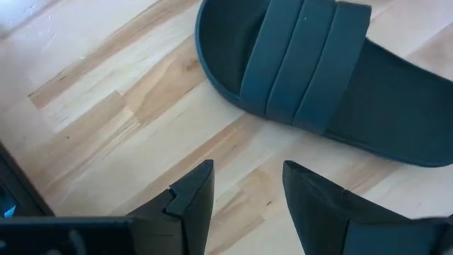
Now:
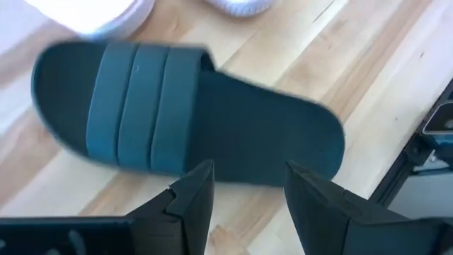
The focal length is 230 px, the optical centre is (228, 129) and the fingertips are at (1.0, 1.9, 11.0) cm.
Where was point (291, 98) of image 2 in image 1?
[430, 75]
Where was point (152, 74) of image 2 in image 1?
[318, 25]
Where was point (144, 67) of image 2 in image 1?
[310, 19]
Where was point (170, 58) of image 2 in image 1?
[338, 13]
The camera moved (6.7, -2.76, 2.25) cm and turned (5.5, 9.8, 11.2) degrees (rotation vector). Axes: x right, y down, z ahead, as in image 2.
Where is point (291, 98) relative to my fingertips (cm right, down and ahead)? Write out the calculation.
Same point in image 1: (430, 75)
Lens distortion: small
Corrected for the turn = (430, 75) rotated by (-5.5, -9.8, -11.2) degrees = (356, 73)
Shift in x = 356 − 291 = 65 px
Pixels from centre = 356 − 228 = 128 px
Depth = (focal length × move right − pixels from centre × move ahead) / shift = (230 × 6.7 − 128 × 2.25) / 65 = (1541 − 288) / 65 = 1253 / 65 = 19.3 cm
Right of the camera = (x − centre x) × depth / focal length = (291 − 228) × 19.3 / 230 = 5.3 cm
Down from the camera = (y − centre y) × depth / focal length = (98 − 129) × 19.3 / 230 = -2.6 cm
From the fingertips = (right, down, depth) − fingertips = (5.3, -2.6, 19.3) − (1.0, 1.9, 11.0) = (4.3, -4.5, 8.3) cm
Between the fingers? no
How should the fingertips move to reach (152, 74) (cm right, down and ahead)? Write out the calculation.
Same point in image 1: (318, 25)
Lens distortion: small
Corrected for the turn = (318, 25) rotated by (-5.5, -9.8, -11.2) degrees = (255, 44)
Shift in x = 255 − 152 = 103 px
Pixels from centre = 255 − 228 = 27 px
Depth = (focal length × move right − pixels from centre × move ahead) / shift = (230 × 6.7 − 27 × 2.25) / 103 = (1541 − 60.75) / 103 = 1480.25 / 103 = 14.4 cm
Right of the camera = (x − centre x) × depth / focal length = (152 − 228) × 14.4 / 230 = -4.8 cm
Down from the camera = (y − centre y) × depth / focal length = (74 − 129) × 14.4 / 230 = -3.4 cm
From the fingertips = (right, down, depth) − fingertips = (-4.8, -3.4, 14.4) − (1.0, 1.9, 11.0) = (-5.8, -5.3, 3.4) cm
Between the fingers? no
